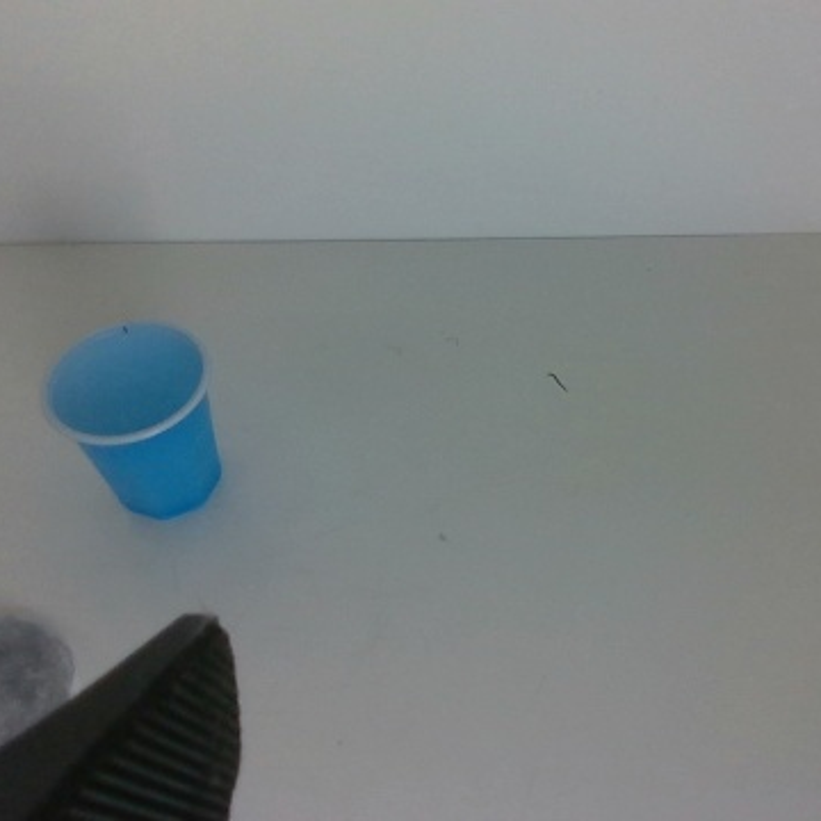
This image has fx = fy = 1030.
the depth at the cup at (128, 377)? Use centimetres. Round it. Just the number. 49
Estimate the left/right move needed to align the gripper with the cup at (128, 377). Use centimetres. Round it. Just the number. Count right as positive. -18
